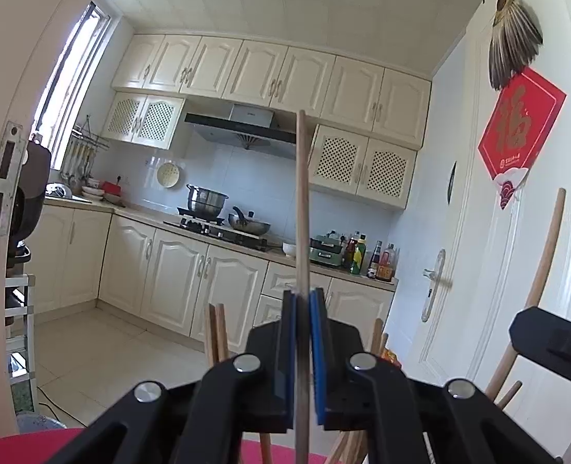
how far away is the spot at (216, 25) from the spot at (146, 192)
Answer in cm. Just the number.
151.4
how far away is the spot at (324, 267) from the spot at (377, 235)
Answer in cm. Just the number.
57.0
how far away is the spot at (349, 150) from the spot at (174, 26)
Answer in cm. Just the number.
179.8
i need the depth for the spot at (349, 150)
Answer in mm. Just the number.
2183
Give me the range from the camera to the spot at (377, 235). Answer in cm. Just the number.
231.8
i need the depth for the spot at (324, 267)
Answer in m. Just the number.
2.005
